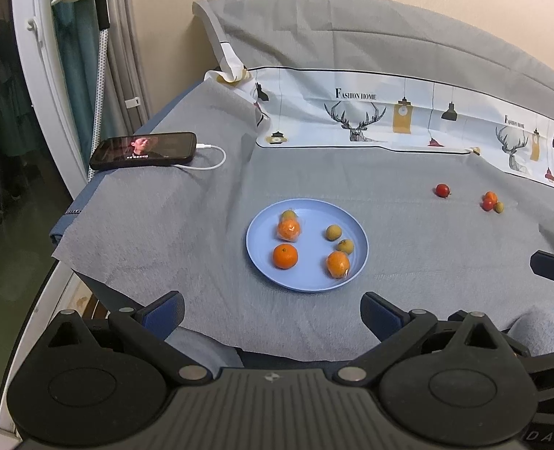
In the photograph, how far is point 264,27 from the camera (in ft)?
2.03

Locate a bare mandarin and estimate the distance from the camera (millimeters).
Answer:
(285, 256), 404 millimeters

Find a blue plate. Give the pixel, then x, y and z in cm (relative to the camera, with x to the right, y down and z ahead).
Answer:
(260,261), at (-2.5, 5.6, 41.6)

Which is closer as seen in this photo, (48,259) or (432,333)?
(432,333)

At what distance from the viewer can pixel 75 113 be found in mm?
697

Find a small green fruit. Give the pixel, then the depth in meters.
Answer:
(289, 215), 0.468 meters

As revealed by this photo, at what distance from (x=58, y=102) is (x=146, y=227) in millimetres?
889

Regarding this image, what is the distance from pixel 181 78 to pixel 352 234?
0.90m

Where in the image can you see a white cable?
(224, 159)

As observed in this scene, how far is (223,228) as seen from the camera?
0.43 m

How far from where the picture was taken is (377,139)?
73.3cm

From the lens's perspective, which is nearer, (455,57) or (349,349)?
(349,349)

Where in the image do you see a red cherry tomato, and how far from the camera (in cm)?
(442, 190), 55.2 cm

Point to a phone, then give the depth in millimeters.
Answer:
(143, 150), 354 millimeters

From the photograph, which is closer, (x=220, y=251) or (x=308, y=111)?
(x=220, y=251)

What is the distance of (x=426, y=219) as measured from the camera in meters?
0.51

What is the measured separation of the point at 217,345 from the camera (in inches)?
11.27

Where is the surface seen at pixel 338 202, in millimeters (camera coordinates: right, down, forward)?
(126, -45, 542)

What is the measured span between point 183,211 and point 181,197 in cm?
1.9

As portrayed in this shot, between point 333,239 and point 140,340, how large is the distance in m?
0.41

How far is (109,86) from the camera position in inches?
27.50

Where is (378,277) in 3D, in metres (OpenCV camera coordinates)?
(0.164, 0.085, 0.410)

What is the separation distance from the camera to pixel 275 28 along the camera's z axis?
618mm
